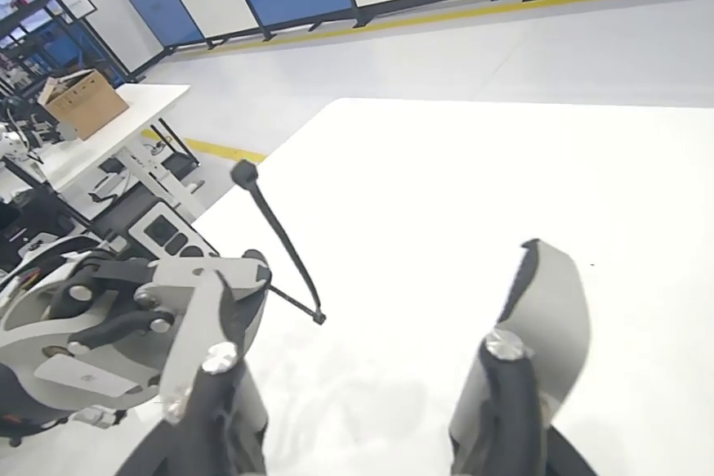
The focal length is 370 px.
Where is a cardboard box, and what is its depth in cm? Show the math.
Pixel: (81, 99)
Endpoints: (57, 119), (105, 78)
Apparent size = sqrt((105 - 57)^2 + (119 - 78)^2) = 63 px
True size: about 22.6 cm
Distance from the camera = focal length * true size / apparent size = 370 * 22.6 / 63 = 132.7 cm
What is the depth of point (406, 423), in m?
0.29
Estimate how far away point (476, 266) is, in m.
0.35
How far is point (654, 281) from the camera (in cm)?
28.2
